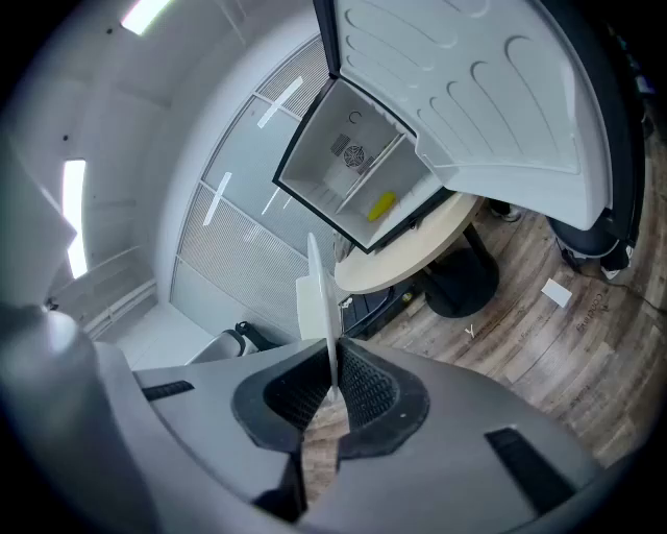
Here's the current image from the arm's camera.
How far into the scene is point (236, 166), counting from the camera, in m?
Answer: The depth is 1.333 m.
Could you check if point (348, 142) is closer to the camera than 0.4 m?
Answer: No.
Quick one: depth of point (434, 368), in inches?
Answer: It's about 2.4 in away.
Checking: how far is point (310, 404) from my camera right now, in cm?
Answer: Somewhere near 7.5 cm.
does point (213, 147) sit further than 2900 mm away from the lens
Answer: No.
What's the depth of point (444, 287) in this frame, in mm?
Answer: Maybe 990 mm.
